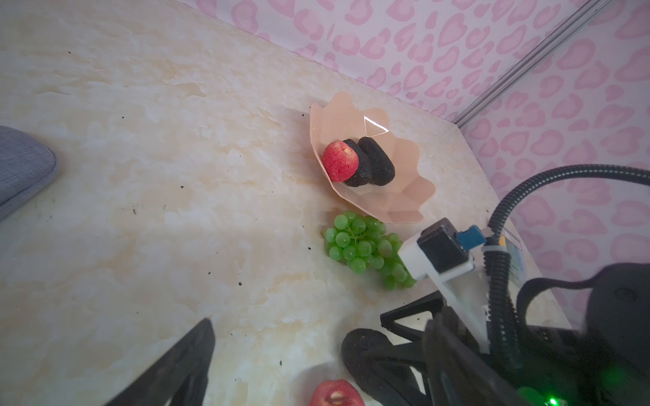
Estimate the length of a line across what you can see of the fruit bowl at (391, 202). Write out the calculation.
True span ≈ 24.1 cm
Edges: (314, 103), (423, 217)
Span in pixels = √((423 - 314)² + (217 - 103)²) = 158 px
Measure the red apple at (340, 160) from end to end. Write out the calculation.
True span ≈ 5.6 cm
Edges: (331, 142), (349, 178)
Span in pixels = √((349 - 331)² + (178 - 142)²) = 40 px
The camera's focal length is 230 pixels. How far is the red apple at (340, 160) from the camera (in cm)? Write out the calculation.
Depth = focal length × true span / span in pixels = 230 × 5.6 / 40 = 32.2 cm
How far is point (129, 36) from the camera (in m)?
0.340
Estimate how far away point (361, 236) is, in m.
0.314
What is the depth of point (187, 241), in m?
0.247
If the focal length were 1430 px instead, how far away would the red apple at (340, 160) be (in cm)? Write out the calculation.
Depth = focal length × true span / span in pixels = 1430 × 5.6 / 40 = 200.2 cm
